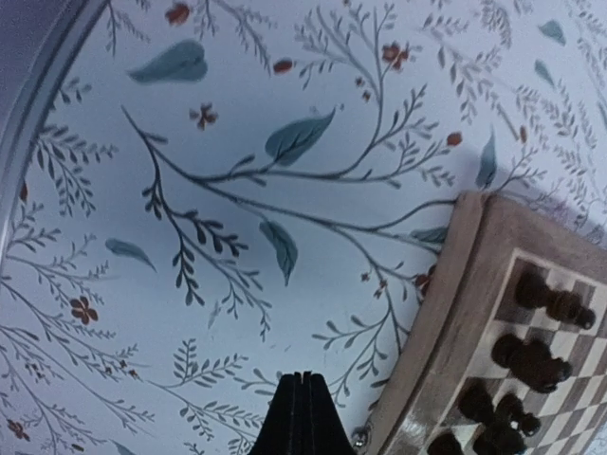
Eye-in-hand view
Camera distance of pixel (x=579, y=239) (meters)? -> 0.140 m
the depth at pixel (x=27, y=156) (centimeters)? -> 11.3 cm
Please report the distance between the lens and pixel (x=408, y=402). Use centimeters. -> 13.8 cm
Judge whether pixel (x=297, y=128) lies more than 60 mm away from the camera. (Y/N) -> Y
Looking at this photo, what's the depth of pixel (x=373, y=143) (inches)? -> 5.4 in
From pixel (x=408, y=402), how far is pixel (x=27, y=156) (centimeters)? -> 22.0 cm
